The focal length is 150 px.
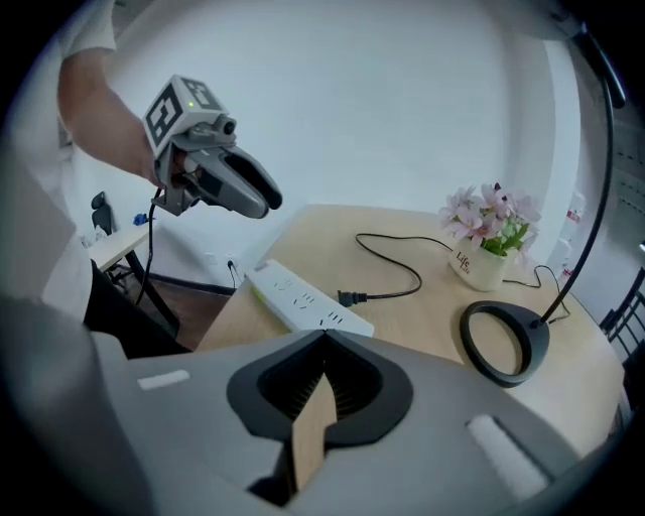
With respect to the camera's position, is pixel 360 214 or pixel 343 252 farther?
pixel 360 214

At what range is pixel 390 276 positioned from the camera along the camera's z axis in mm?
265

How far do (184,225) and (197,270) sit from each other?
1.457ft

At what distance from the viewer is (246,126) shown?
508mm

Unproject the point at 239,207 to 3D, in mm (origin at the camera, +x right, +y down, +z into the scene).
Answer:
(-79, -46, 127)

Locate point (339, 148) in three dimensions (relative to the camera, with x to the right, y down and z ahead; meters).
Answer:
(0.059, -0.438, 0.540)

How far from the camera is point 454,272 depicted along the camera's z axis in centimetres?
26.4

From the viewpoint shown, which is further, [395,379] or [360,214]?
[360,214]

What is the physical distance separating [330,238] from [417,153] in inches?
21.16

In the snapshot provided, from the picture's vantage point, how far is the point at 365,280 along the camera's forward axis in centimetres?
25.8

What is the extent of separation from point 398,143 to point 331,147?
10.84 inches

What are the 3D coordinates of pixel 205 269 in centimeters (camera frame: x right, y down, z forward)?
(-99.0, 10.7, 106.9)

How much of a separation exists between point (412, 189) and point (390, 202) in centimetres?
11.3

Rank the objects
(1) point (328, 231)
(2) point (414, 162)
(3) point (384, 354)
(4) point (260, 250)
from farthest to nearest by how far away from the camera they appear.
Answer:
(4) point (260, 250)
(2) point (414, 162)
(1) point (328, 231)
(3) point (384, 354)

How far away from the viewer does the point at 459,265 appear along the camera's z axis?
0.25 meters

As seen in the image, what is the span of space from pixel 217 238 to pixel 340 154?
34.97 inches

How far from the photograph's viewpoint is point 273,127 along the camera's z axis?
0.51 m

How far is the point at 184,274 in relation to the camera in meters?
1.16

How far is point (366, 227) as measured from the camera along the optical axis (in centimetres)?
45.3

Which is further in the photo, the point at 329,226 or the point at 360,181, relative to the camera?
the point at 360,181

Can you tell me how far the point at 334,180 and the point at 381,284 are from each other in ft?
1.73

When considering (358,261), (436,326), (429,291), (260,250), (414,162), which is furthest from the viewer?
(260,250)

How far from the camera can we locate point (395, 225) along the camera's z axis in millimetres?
471
